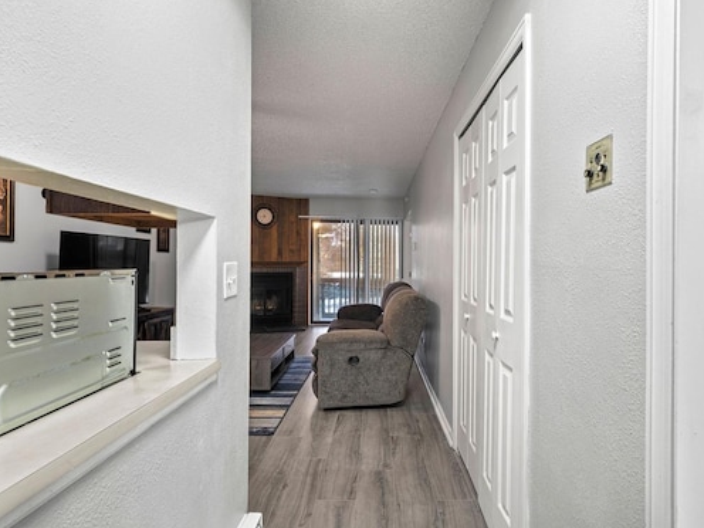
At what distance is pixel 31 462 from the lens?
65 centimetres

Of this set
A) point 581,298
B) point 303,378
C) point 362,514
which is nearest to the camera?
point 581,298

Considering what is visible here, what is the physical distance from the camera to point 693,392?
699mm

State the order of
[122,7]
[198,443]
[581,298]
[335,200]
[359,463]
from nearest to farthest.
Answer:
[122,7]
[581,298]
[198,443]
[359,463]
[335,200]

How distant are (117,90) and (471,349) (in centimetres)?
202

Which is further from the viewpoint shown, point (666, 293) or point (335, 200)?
point (335, 200)

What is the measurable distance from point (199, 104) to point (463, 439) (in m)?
2.25

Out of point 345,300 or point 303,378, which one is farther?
point 345,300

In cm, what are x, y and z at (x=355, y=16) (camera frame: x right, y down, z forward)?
(2, -121, 199)

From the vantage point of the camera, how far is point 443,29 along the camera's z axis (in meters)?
2.08

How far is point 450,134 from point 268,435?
8.32 feet

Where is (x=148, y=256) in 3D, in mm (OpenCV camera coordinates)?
(-2424, -94, 5086)

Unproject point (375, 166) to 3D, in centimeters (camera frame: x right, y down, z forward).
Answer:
(31, -122, 510)

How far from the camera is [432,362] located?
12.3 feet

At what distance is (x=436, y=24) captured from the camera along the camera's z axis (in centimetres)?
204

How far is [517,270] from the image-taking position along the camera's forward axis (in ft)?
4.86

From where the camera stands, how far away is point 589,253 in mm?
991

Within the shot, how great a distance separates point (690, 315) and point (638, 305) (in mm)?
102

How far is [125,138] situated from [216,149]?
0.54m

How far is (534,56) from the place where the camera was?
1.32 meters

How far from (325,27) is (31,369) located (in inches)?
78.3

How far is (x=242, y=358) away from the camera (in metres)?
1.73

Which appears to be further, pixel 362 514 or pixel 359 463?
pixel 359 463
